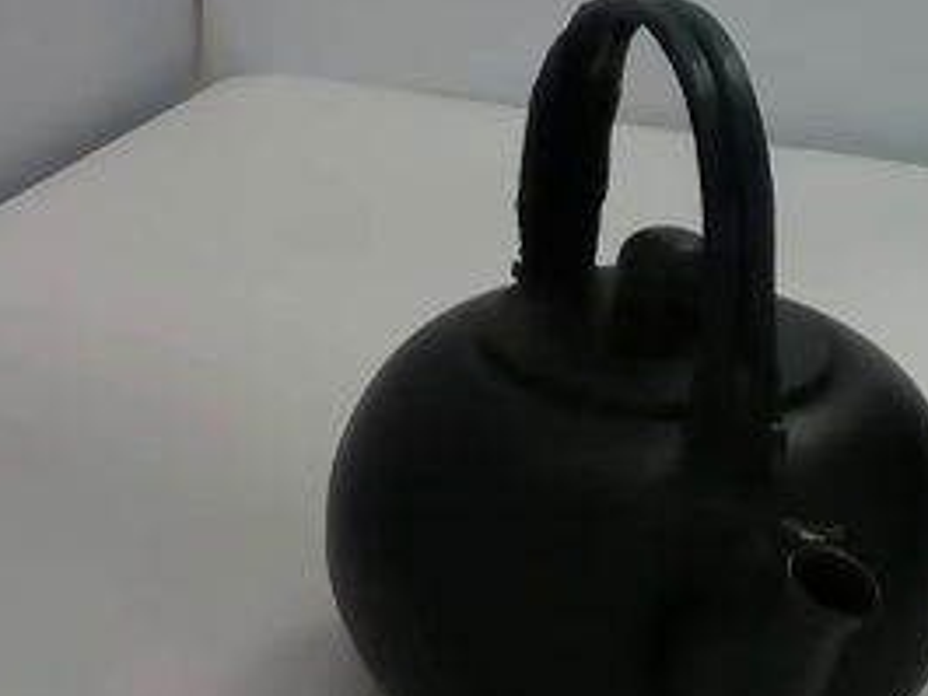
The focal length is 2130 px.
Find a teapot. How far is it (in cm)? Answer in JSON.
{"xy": [646, 540], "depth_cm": 39.0}
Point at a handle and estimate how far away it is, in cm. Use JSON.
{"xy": [576, 92], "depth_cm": 44.1}
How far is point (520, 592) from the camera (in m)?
0.40
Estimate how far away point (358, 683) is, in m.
0.47
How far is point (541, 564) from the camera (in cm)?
39.9
